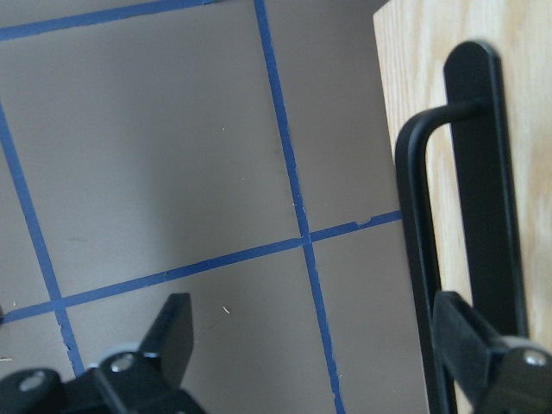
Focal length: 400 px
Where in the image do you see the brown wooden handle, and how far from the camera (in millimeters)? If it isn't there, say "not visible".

not visible

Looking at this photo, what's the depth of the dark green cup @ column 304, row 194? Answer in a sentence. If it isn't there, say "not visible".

not visible

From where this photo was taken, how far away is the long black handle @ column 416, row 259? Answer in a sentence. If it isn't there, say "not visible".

From the lens, the long black handle @ column 416, row 259 is about 171 mm away.

